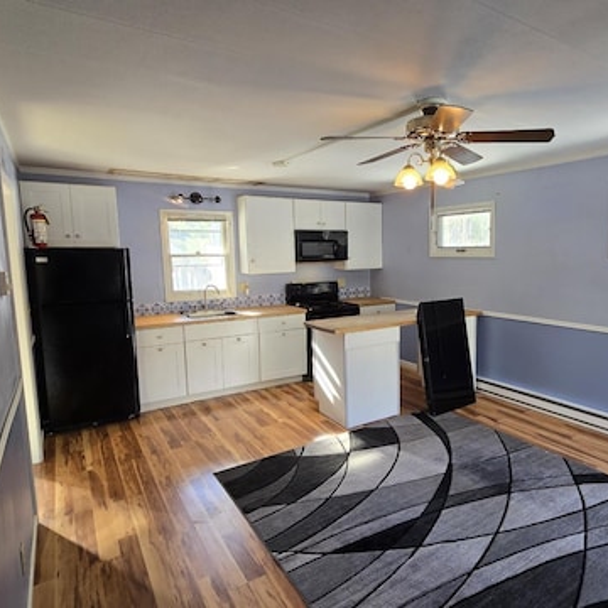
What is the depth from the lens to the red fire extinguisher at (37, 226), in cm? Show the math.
Edges: (35, 206), (40, 247)
Real size across the line of sight ≈ 34.5 cm
Size in the image = √((40 − 35)² + (247 − 206)²) = 41 px
Focal length ≈ 440 px
Distance from the camera = focal length × real size ÷ size in the image = 440 × 34.5 ÷ 41 = 370.2 cm
